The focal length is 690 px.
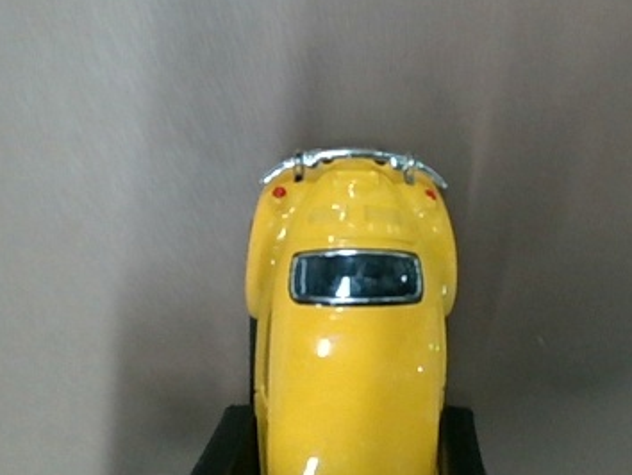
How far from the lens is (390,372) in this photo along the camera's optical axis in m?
0.139

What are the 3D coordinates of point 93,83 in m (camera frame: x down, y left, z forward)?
(-0.034, 0.048, 0.154)

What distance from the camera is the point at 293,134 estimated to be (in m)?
0.156

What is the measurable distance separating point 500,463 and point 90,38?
0.139m

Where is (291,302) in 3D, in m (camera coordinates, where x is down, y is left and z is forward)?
(0.013, 0.004, 0.140)

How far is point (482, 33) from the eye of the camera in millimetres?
150

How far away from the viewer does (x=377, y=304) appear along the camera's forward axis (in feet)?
0.453

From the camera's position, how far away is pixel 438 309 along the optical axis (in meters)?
0.143

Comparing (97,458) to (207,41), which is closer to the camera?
(207,41)

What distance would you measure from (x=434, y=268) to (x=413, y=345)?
16mm

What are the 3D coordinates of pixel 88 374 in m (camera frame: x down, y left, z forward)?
(0.031, 0.052, 0.169)

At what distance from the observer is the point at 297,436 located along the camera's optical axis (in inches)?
5.51

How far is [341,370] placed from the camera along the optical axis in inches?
5.43

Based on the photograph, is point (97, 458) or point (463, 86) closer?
point (463, 86)

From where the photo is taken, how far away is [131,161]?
158 millimetres

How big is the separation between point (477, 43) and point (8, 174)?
10.8 cm

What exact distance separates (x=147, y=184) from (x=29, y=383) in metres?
0.054

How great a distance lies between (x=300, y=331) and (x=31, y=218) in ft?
0.223

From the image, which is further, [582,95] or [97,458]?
[97,458]

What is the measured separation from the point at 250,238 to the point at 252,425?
0.142 feet

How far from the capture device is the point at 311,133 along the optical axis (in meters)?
0.156
